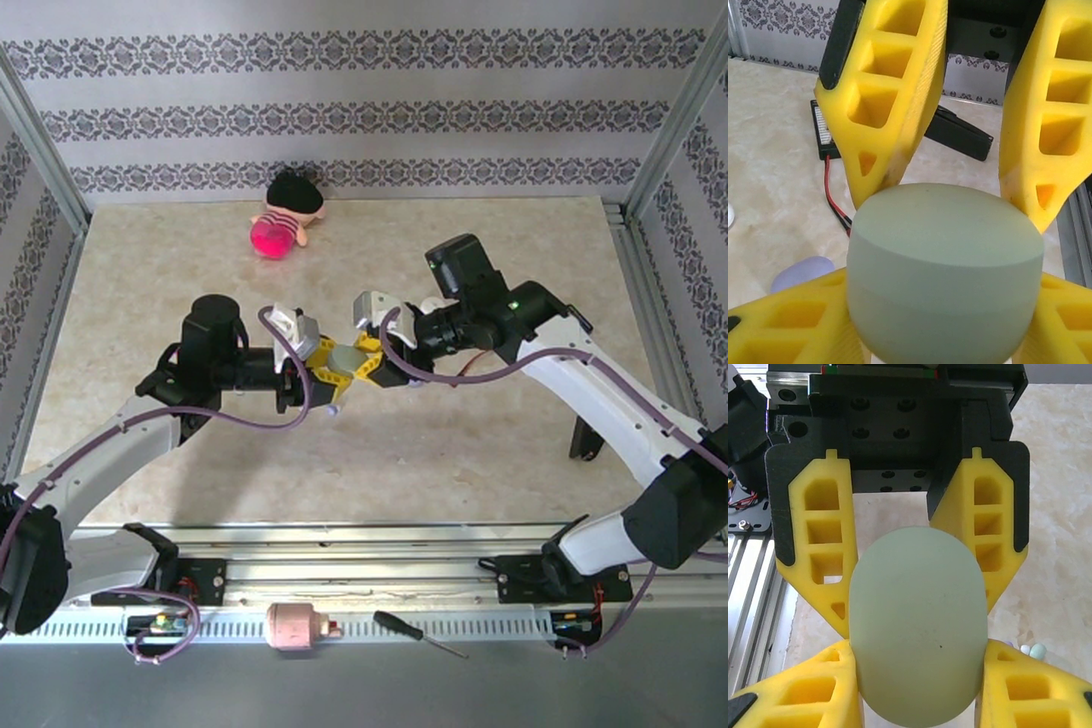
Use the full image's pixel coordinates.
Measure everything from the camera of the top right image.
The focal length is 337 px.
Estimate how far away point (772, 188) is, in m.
0.427
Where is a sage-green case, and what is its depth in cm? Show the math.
Pixel: (944, 235)
Opposite edges: (846, 273), (1041, 273)
Size in the image = 1041 - 846 = 195 px
Real size ≈ 3.7 cm
Distance from the camera = focal length · real size / size in the image = 337 · 3.7 / 195 = 6.4 cm
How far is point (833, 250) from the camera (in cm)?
36.8
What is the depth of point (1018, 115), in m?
0.087
